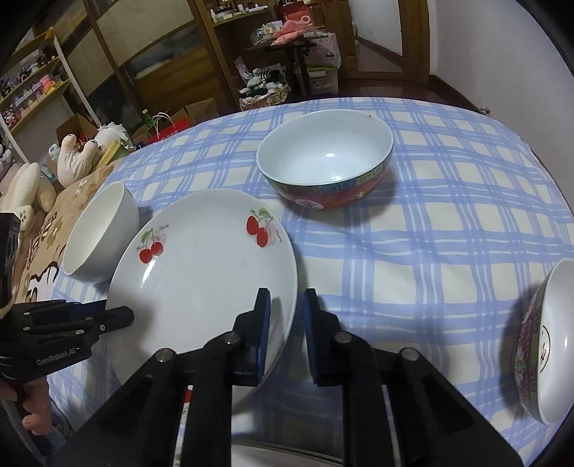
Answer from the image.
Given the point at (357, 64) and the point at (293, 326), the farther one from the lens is the point at (357, 64).
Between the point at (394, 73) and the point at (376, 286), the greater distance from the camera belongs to the point at (394, 73).
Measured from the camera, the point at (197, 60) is 908 millimeters away.
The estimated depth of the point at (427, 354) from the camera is 98 millimeters.
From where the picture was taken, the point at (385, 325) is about 115 millimeters away.
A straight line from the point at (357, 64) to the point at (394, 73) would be 313 millimeters long.
